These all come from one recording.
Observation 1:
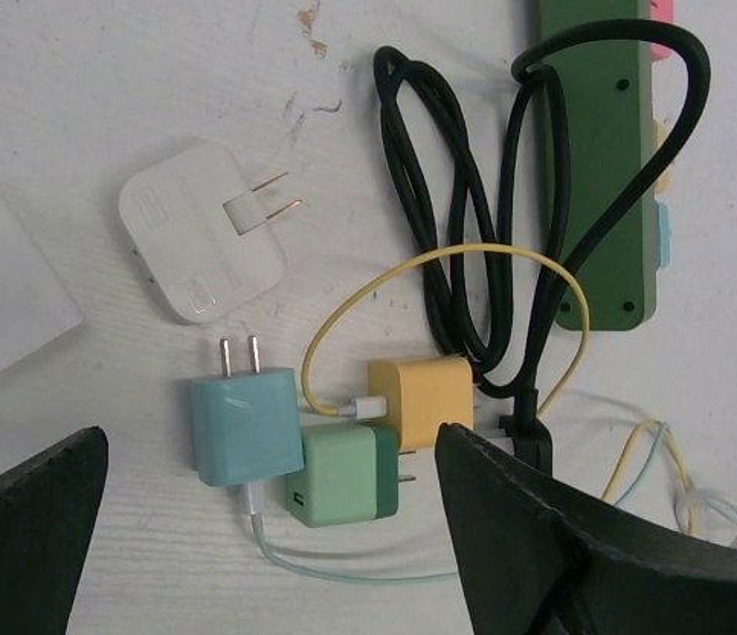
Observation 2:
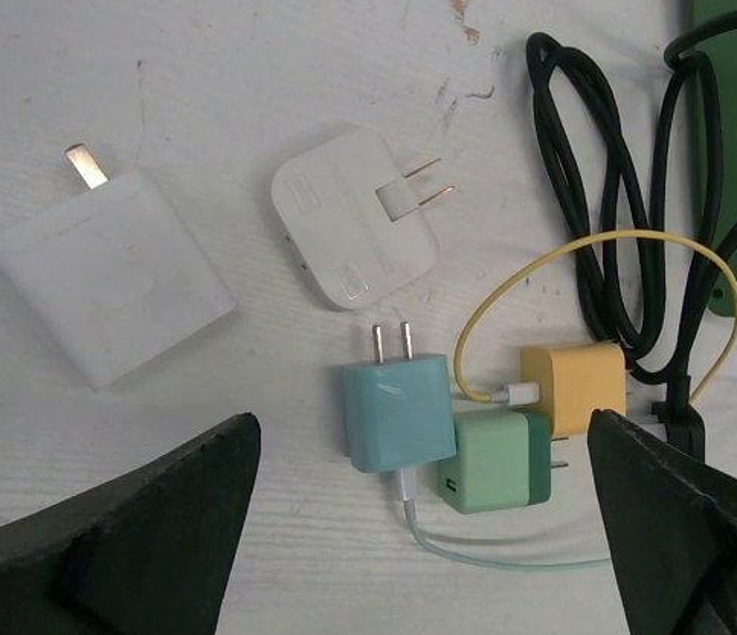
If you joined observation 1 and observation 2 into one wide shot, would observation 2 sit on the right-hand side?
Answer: no
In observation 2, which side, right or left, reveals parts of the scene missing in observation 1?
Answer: left
